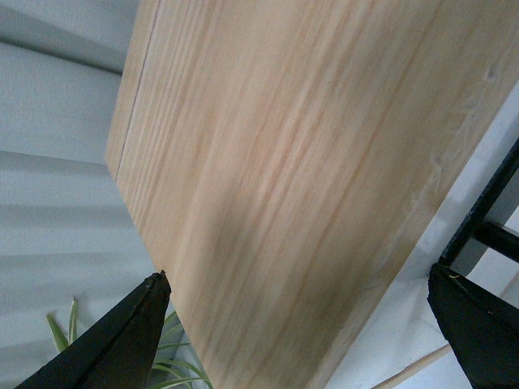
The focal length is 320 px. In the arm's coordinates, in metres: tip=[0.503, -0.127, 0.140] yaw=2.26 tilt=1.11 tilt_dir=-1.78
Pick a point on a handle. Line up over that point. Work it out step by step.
Handle: at (486, 211)
Where the gripper would land: (287, 267)
Error right in the picture ≈ 0.047 m
Error up in the picture ≈ 0.016 m
Picture right, in the arm's axes = (cos(yaw), sin(yaw)) = (cos(2.26), sin(2.26)) = (-0.636, 0.772)
Picture up, in the arm's axes = (-sin(yaw), cos(yaw)) = (-0.772, -0.636)
Move = error right × picture right + error up × picture up = 0.047 × (-0.636, 0.772) + 0.016 × (-0.772, -0.636) = (-0.042, 0.026) m
Goal = tip + move = (0.503, -0.127) + (-0.042, 0.026) = (0.461, -0.101) m
Length of the move = √((-0.042)² + 0.026²) = 0.049 m
Lined up already (within 0.02 m)? 0.049 ≥ 0.02, so no
